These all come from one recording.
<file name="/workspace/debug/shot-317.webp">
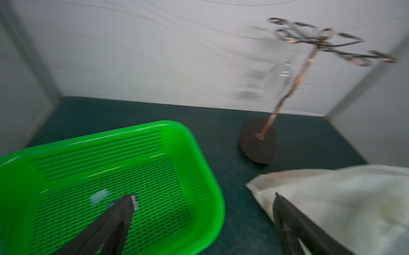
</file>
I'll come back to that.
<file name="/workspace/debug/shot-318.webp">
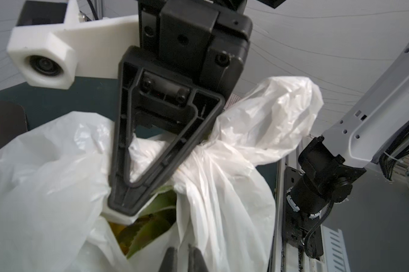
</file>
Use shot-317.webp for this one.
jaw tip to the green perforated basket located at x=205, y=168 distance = 20 cm
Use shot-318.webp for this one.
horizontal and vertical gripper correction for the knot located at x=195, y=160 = Right 1 cm, then up 3 cm
